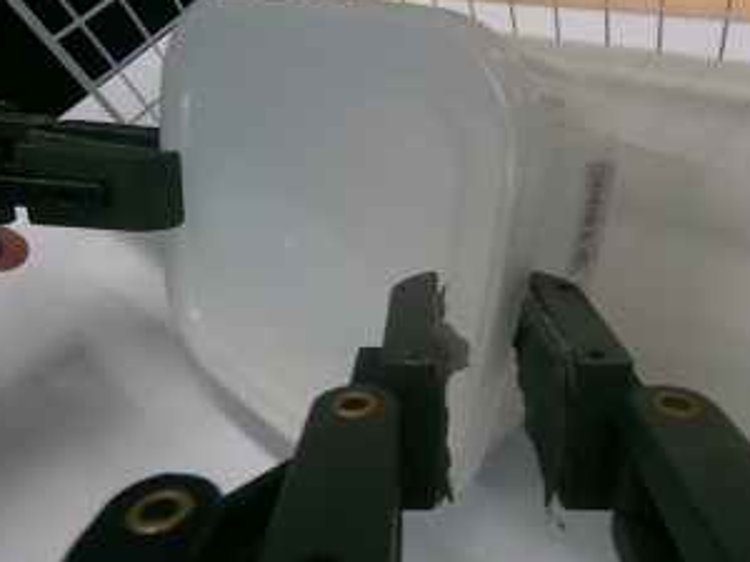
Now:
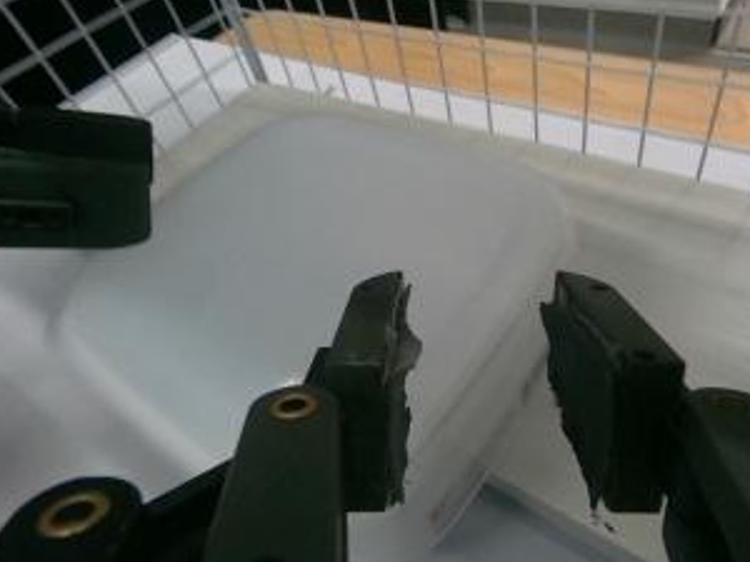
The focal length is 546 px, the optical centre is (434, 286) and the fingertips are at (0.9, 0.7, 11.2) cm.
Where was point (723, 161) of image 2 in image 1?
out of view
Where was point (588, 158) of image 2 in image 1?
[664, 57]
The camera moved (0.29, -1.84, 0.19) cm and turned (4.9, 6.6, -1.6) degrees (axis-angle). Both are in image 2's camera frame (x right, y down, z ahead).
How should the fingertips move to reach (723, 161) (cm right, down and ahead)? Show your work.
In image 1: out of view, so can't triangulate
Depth ≈ 25.9 cm
Right of the camera ≈ 13.9 cm
Down from the camera ≈ -6.0 cm
From the fingertips = (right, down, depth) - fingertips = (13.9, -6.0, 25.9) - (0.9, 0.7, 11.2) = (13.0, -6.7, 14.7) cm
Between the fingers? no
